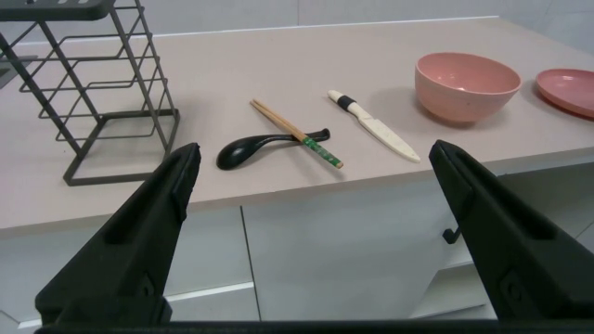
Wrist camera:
The distance from the camera to pixel column 174, row 116 exceeds that to pixel column 152, row 249 by 0.373 metres.
For the spoon @ column 255, row 147 versus pixel column 214, row 113, the deeper object is pixel column 214, row 113.
The depth of pixel column 263, row 285 is 0.528 metres.
Going straight from the spoon @ column 255, row 147 to pixel column 216, row 173 covers 0.058 metres.
Pixel column 429, row 111 is at a depth of 0.492 metres.
The camera sees pixel column 216, row 173 at a depth of 0.381 metres.
